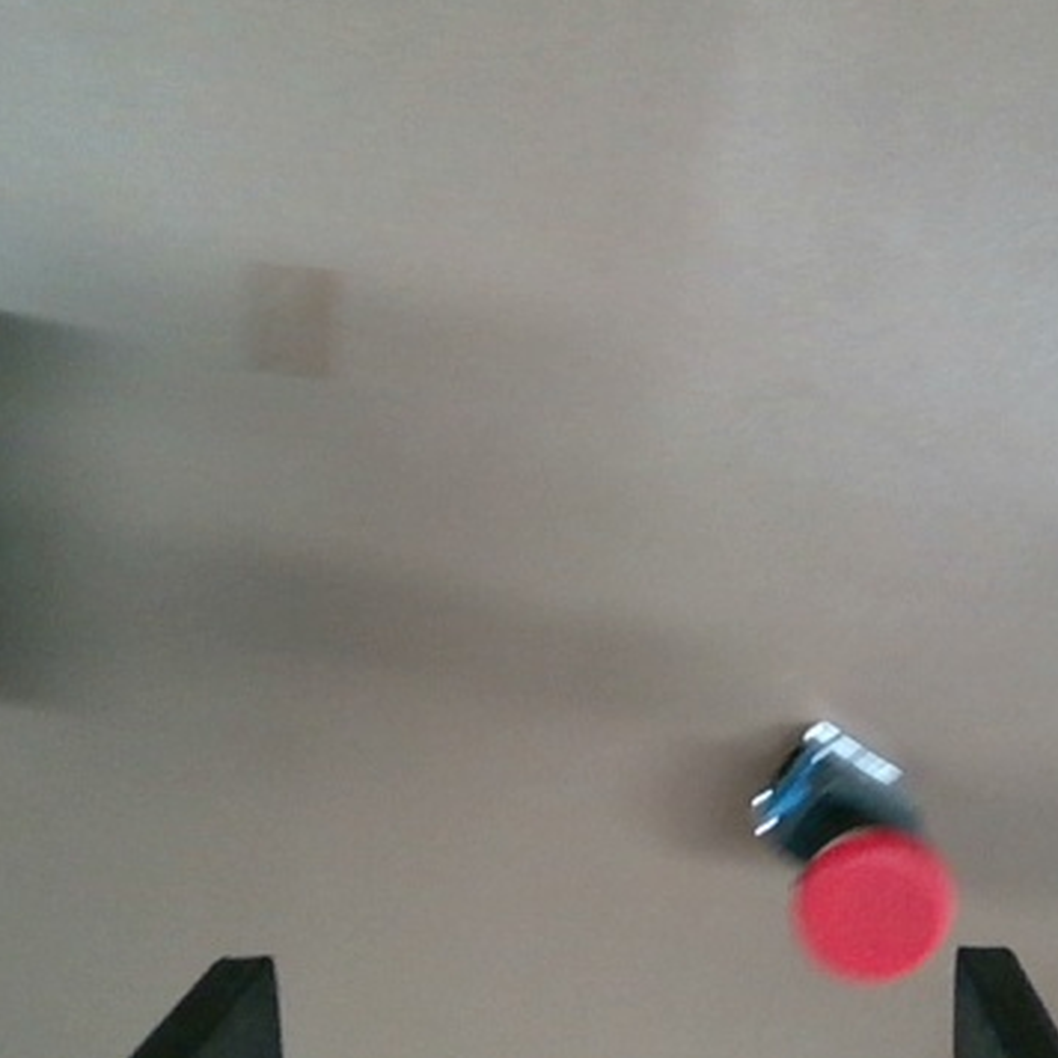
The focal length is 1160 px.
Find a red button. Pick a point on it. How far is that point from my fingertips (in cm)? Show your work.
Where the fingertips would meet: pixel (623, 980), depth: about 16.4 cm
Red button: pixel (875, 904), depth: about 28.7 cm
Forward = object depth - fingertip depth = 28.7 - 16.4 = 12.3 cm
Right of the fingertips: about 5.5 cm
Down from the fingertips: about 2.8 cm
Straight-line distance = sqrt(forward^2 + right^2 + down^2) = sqrt(12.3^2 + 5.5^2 + 2.8^2) = 13.8 cm
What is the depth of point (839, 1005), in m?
0.376
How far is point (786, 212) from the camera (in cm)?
31.9
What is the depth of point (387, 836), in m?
0.355
